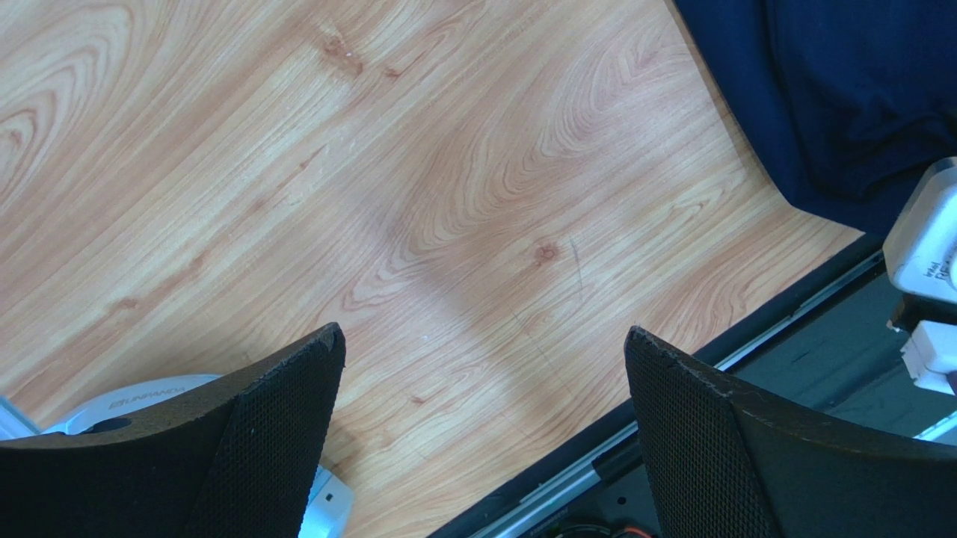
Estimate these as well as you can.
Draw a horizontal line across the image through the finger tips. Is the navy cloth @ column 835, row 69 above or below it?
above
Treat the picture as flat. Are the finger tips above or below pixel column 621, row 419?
above
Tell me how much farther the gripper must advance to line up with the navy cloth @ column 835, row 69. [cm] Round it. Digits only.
19
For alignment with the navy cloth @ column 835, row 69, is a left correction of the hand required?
no
